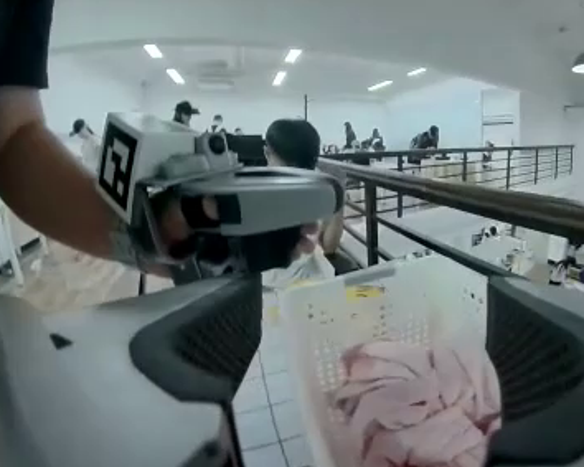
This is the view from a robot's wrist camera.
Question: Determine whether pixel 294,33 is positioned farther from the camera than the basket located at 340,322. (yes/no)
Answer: yes

